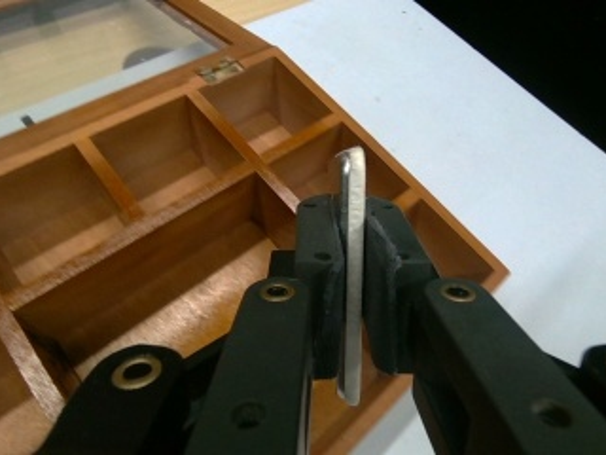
### Looking at this photo, what's the depth of point [124, 190] in millimetres? Roughly is fine.
197

### i need the depth for the thin metal strip at [351, 275]
Report lengths in millimetres. Roughly is fine.
97

### How do point [517, 406] and point [207, 241] compare, which is closer to the camera?
point [517, 406]

### Figure out whether point [298, 355] or point [67, 232] is nearer the camera.
point [298, 355]

### Find the distance between point [207, 241] and the thin metal strip at [351, 275]. Report lengths in millimetres. Roughly is fine.
152

### depth of point [540, 122]
Report lengths in millimetres. Roughly is fine.
346

### How far does the camera sit from point [269, 93] in millimetres? Roughly is fine.
278

### Judging from the image, how far is point [124, 190] from point [298, 355] in millimetres? Roughly is fine.
164

